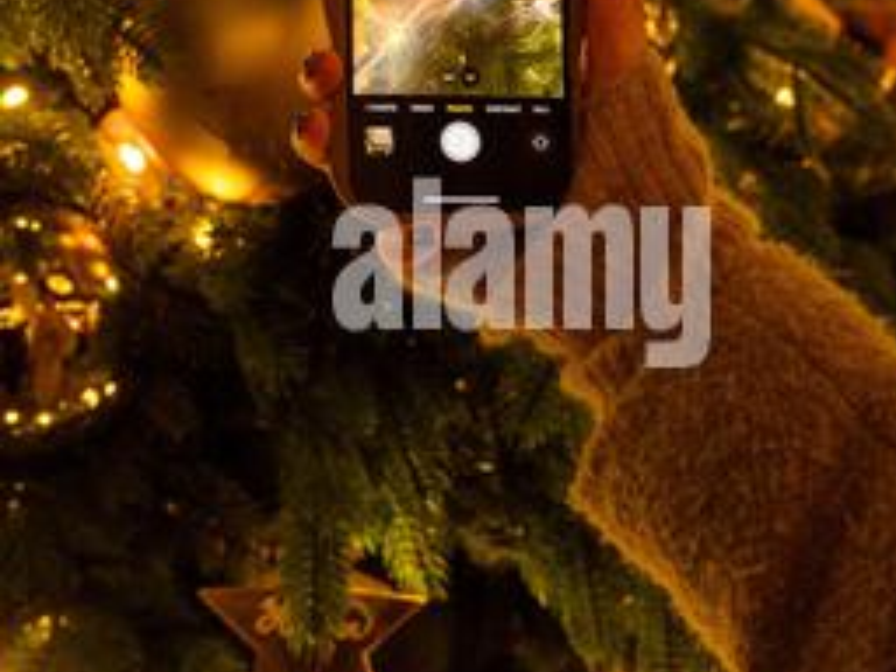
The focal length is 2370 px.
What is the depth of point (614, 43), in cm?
74.9
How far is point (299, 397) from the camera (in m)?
0.940
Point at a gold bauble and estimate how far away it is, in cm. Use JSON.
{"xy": [232, 82], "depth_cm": 84.8}
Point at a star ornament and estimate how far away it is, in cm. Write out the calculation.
Location: (334, 663)
Opposite edges: (201, 596), (372, 666)
Size in pixels = √((372 - 201)² + (666 - 596)²) = 185 px
Real size ≈ 7.8 cm
Distance = focal length × real size / size in pixels = 2370 × 7.8 / 185 = 99.9 cm
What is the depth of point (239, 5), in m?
0.843
